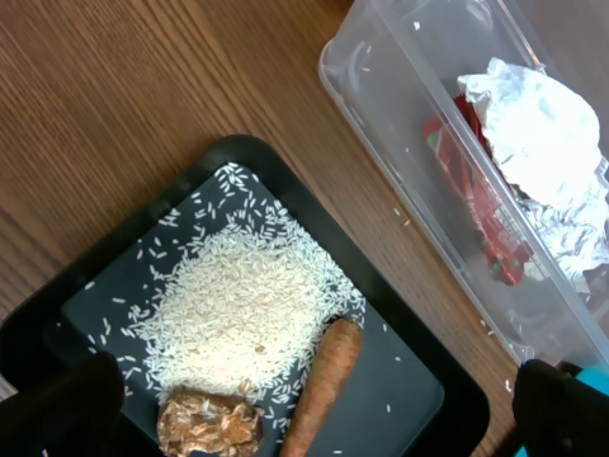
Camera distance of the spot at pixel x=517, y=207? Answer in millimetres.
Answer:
Around 226 mm.
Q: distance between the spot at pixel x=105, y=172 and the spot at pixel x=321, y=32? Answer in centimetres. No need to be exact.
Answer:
About 18 cm, straight-line.
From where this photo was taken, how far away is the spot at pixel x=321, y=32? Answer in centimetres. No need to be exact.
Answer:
The spot at pixel x=321, y=32 sits about 31 cm away.
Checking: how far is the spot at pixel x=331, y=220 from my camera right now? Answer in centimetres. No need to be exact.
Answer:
That's 29 cm.
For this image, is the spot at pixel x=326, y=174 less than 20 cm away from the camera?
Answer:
no
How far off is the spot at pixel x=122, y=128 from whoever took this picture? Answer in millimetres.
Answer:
Around 268 mm.
